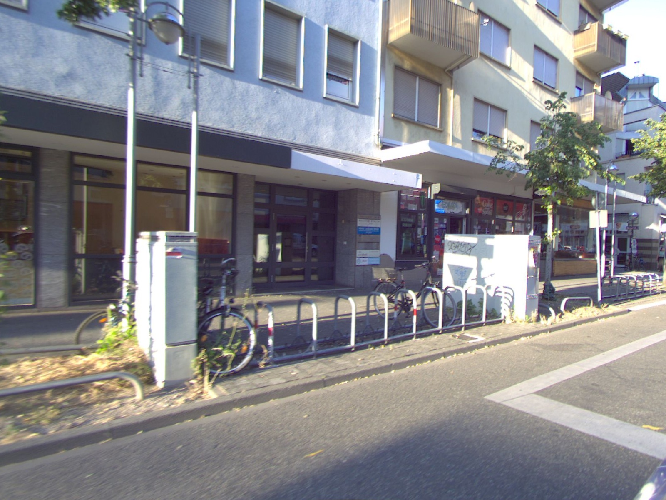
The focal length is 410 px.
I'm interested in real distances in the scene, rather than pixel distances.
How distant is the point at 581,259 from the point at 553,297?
10.2 meters

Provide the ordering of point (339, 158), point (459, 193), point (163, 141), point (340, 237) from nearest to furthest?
point (163, 141) < point (339, 158) < point (340, 237) < point (459, 193)

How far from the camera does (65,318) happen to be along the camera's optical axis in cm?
689

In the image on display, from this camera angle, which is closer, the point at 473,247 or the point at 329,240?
the point at 473,247

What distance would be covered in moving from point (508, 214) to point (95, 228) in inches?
561

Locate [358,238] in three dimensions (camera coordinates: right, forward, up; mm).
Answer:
(740, 11604, 305)

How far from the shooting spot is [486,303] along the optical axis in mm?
7936

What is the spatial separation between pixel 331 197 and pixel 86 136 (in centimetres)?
755

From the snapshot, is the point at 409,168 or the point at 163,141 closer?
the point at 163,141

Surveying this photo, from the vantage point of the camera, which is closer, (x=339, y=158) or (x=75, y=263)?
(x=75, y=263)

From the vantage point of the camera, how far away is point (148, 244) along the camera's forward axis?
13.0 m

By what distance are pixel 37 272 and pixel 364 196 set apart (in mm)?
7549

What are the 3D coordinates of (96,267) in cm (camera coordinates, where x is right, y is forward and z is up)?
(-445, 805, -32)

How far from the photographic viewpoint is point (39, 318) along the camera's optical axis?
688cm

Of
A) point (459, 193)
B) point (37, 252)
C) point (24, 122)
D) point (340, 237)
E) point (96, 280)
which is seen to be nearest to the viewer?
point (24, 122)

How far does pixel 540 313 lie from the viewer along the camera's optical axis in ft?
26.4

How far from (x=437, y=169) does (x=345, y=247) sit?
422 centimetres

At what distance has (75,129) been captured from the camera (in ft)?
20.5

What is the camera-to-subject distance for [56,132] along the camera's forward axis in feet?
20.8

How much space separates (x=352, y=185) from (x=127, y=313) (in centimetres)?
727

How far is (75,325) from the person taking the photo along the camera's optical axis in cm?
641

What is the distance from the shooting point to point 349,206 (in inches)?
466

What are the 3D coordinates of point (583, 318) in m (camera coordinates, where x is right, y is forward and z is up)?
(5.10, 8.17, -1.35)
